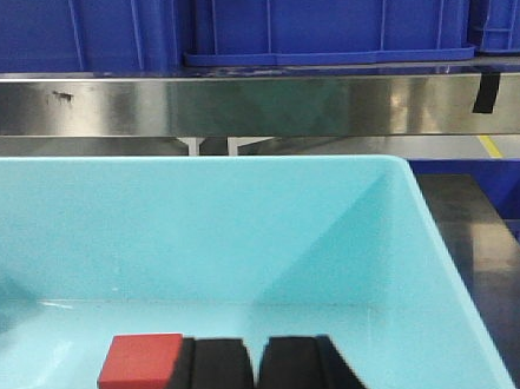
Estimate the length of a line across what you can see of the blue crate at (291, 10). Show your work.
Physical span ≈ 32.2 cm
Edge pixels: (196, 10), (467, 10)
Span in the image = 467 − 196 = 271 px
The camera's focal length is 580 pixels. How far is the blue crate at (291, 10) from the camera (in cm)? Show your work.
Depth = focal length × physical span ÷ span in the image = 580 × 32.2 ÷ 271 = 68.9 cm
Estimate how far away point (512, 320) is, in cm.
35.1
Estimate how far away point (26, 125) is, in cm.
59.1
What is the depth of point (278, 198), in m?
0.350
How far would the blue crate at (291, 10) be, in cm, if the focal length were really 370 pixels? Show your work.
Depth = focal length × physical span ÷ span in the image = 370 × 32.2 ÷ 271 = 44.0 cm
